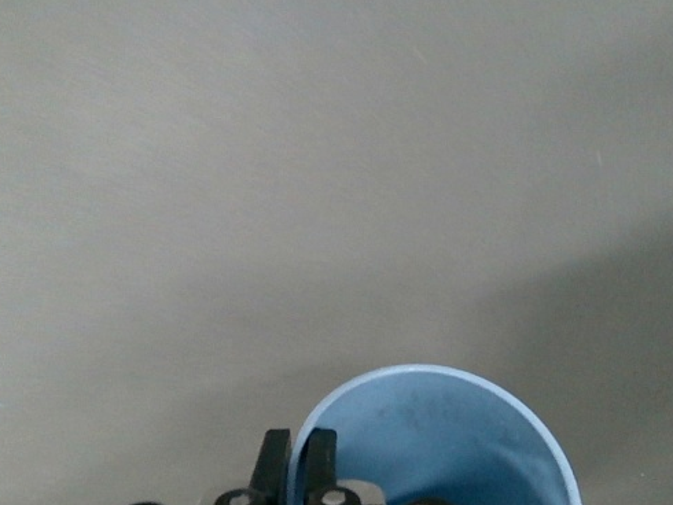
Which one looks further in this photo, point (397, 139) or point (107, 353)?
point (107, 353)

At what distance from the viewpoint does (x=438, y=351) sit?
263 millimetres

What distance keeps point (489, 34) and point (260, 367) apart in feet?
0.638

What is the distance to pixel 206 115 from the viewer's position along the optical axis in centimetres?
25.0

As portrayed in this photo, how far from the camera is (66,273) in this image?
0.968ft

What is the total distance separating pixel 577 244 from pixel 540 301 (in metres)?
0.030

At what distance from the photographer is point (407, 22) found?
0.721 feet

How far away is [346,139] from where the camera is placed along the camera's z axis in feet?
0.786

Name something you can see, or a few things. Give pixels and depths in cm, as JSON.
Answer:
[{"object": "pale-blue cup", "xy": [441, 463], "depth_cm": 17.9}]

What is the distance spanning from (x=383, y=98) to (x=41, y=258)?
0.207m

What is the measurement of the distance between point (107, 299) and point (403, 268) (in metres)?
0.166

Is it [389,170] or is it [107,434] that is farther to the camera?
[107,434]

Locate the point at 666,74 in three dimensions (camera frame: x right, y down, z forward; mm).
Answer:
(127, -68, 207)

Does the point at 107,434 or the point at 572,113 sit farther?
the point at 107,434

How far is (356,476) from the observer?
0.180 metres

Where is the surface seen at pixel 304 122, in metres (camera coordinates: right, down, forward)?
(-0.014, -0.058, 0.241)

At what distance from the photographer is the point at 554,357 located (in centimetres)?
25.0

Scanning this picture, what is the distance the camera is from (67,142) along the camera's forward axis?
10.58 inches
